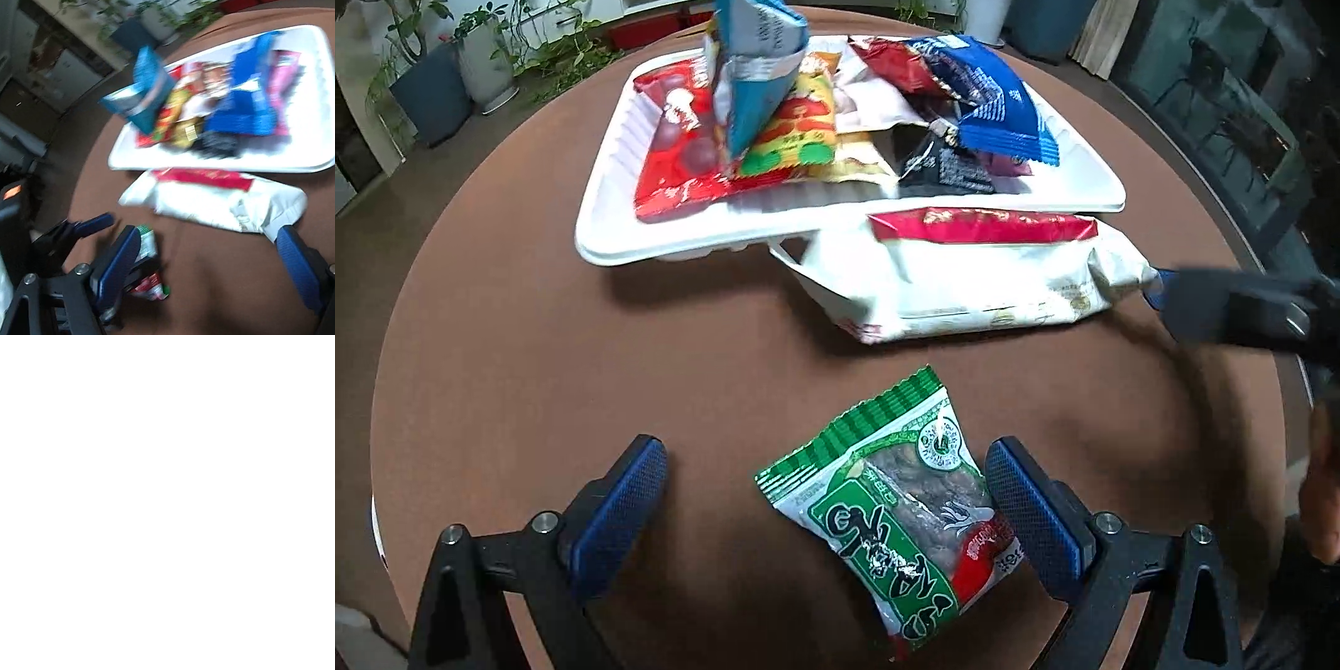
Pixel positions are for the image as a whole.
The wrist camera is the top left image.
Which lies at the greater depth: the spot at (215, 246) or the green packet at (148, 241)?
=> green packet at (148, 241)
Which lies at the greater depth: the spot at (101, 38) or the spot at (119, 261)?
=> spot at (101, 38)
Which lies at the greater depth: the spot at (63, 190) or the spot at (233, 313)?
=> spot at (63, 190)
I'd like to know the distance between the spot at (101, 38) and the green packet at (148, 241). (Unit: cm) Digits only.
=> 305.2
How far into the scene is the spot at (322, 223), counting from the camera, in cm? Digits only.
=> 10.8
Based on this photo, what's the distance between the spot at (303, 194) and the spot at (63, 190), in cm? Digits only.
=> 262.0
